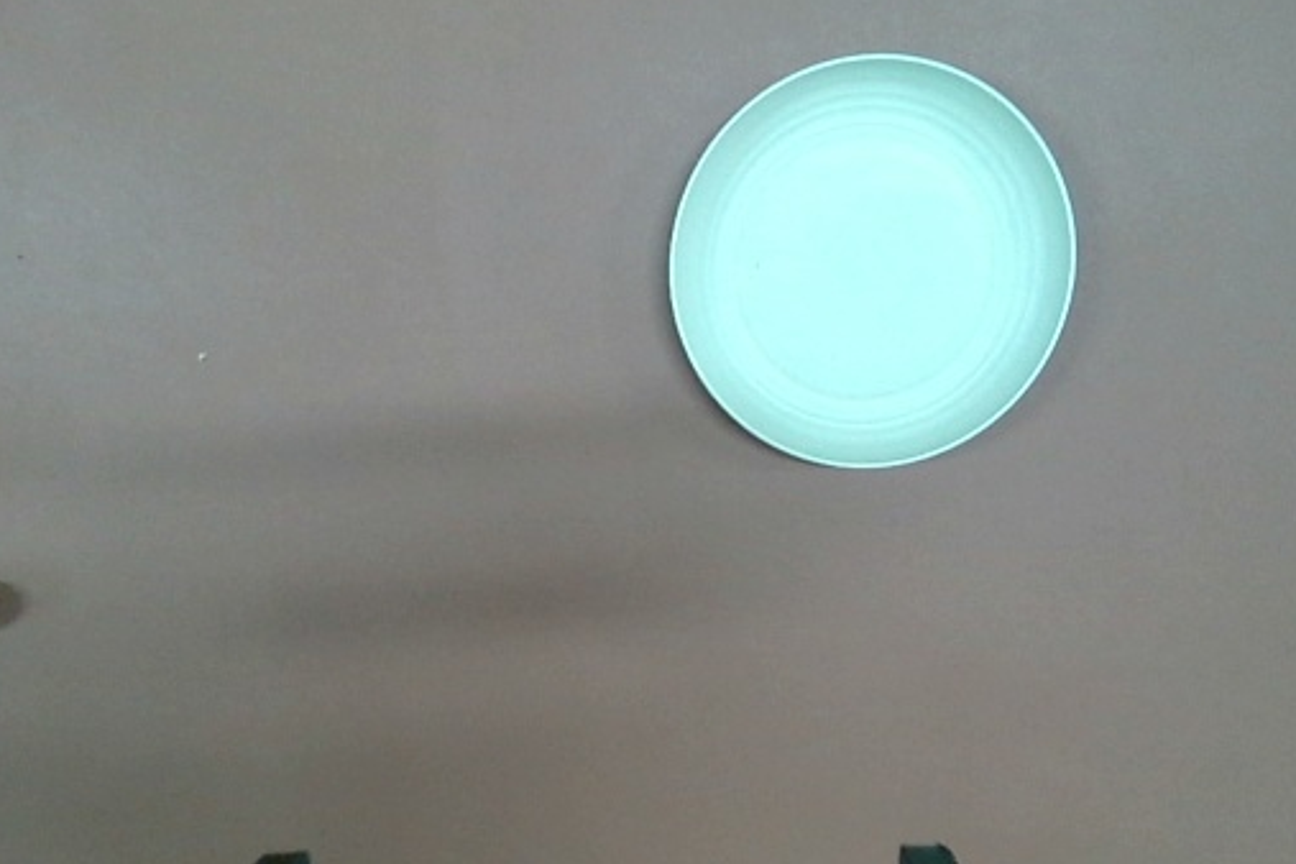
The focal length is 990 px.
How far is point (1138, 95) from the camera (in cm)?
54.3
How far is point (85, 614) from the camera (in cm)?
63.7
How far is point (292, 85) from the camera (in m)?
0.56
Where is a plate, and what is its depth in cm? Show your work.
Pixel: (875, 251)
Opposite edges: (872, 54), (872, 466)
Apparent span = 466 − 54 = 412 px
True span ≈ 22.6 cm
Distance = focal length × true span / apparent span = 990 × 22.6 / 412 = 54.3 cm
